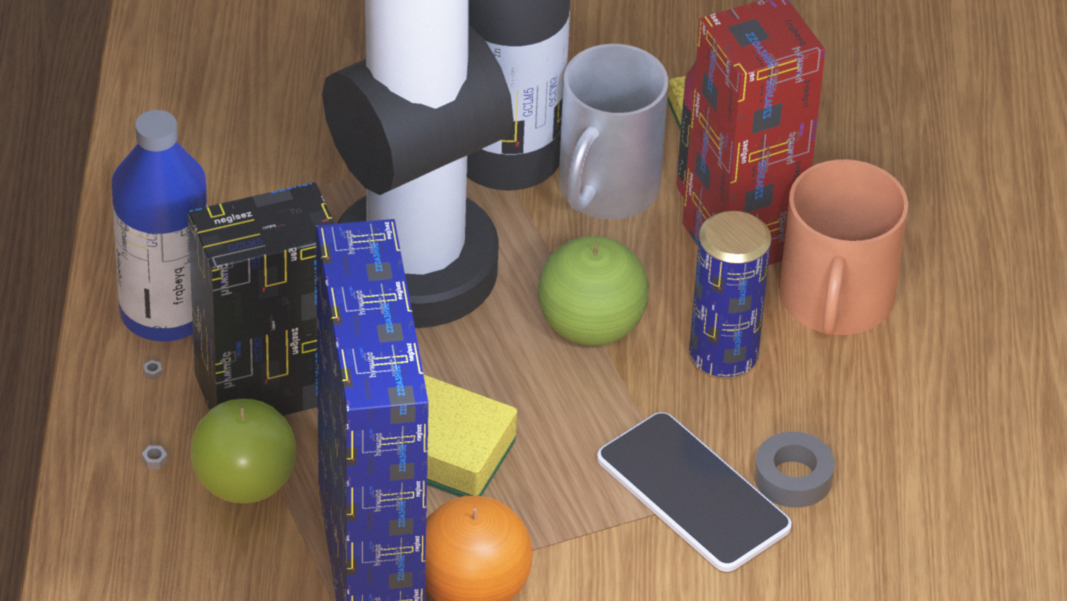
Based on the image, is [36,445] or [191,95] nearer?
[191,95]

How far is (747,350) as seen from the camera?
3.054 m

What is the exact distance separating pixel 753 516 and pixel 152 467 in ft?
1.454

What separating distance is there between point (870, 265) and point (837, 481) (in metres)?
0.171

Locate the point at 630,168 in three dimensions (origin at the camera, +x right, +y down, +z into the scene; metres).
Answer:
(0.075, -0.103, 3.150)

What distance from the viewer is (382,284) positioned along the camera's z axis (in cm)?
274.9

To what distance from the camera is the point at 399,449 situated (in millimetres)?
2707

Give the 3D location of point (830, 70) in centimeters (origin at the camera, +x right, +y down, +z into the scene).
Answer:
(24.2, -18.7, 331.3)

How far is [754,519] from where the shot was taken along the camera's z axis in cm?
296.8

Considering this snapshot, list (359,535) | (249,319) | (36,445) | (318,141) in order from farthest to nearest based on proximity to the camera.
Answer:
(36,445) > (318,141) > (249,319) > (359,535)

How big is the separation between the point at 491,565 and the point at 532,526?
0.379ft

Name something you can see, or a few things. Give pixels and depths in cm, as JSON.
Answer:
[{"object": "phone", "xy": [694, 491], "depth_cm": 298.4}, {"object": "box", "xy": [752, 115], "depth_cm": 302.3}]

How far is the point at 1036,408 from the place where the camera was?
10.053 ft

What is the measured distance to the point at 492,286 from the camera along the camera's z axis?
122.89 inches

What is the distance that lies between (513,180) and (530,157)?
0.026 m

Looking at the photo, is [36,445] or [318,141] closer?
[318,141]

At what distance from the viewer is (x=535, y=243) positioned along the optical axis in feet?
10.384

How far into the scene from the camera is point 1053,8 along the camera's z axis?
11.068 feet
